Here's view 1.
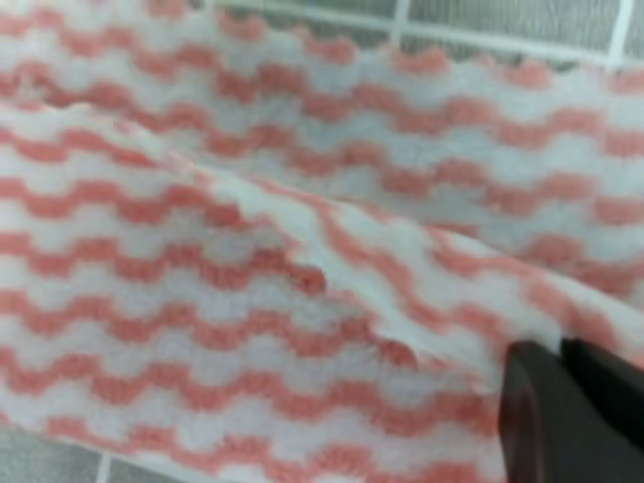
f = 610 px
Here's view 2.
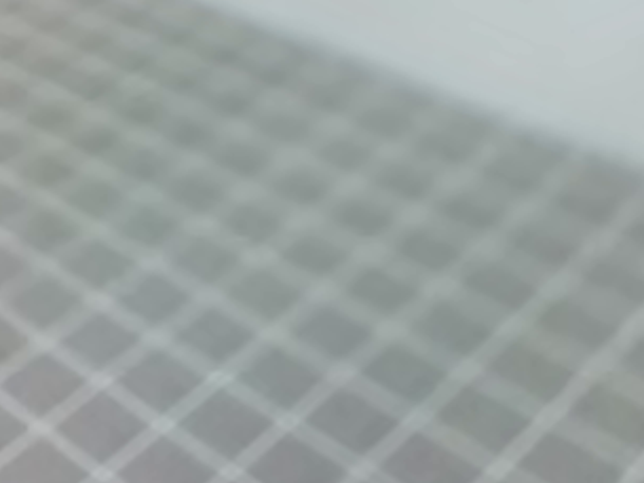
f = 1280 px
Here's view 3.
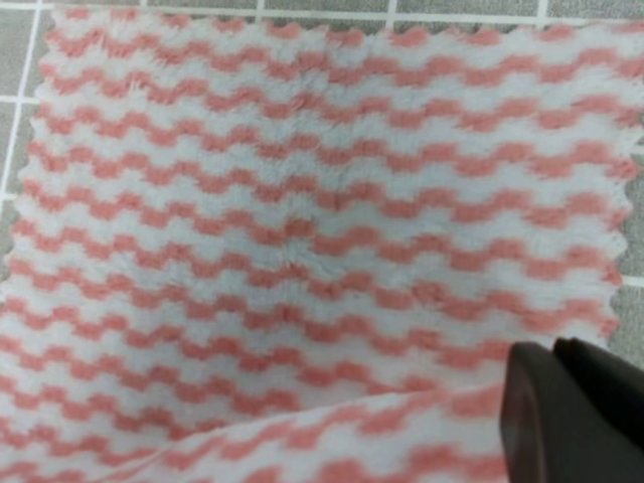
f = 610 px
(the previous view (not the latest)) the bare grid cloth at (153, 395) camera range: 624 millimeters
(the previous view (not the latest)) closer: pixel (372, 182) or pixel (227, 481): Pixel (227, 481)
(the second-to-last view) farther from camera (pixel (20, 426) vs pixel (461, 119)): Pixel (461, 119)
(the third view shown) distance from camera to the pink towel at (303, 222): 205 millimeters
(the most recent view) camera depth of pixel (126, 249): 221 millimeters
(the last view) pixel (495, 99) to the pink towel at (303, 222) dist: 72 millimeters
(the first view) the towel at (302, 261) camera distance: 146 millimeters
